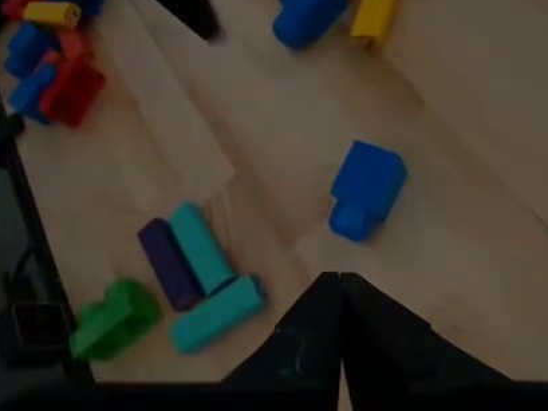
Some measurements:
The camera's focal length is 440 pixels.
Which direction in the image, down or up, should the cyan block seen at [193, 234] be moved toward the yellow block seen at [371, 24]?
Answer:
Up
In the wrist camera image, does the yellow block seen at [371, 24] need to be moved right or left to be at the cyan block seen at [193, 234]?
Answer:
Left
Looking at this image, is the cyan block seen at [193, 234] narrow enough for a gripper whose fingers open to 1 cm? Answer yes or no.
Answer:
No
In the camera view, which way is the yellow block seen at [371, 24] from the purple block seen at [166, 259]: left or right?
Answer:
Right
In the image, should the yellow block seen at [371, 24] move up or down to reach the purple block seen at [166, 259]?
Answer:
Down
